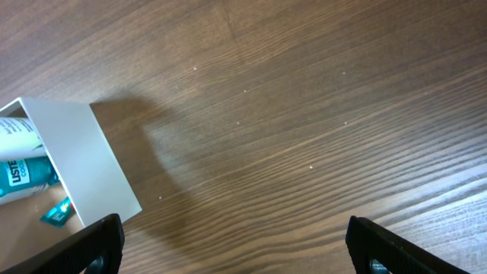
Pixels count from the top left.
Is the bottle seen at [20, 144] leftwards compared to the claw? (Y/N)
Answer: Y
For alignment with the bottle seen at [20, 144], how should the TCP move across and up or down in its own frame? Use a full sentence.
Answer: To center the bottle seen at [20, 144] on the tool axis, the gripper moves 24.6 cm left and 5.0 cm down.
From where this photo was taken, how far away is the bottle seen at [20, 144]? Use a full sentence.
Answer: The camera sees the bottle seen at [20, 144] at a depth of 27.2 cm.
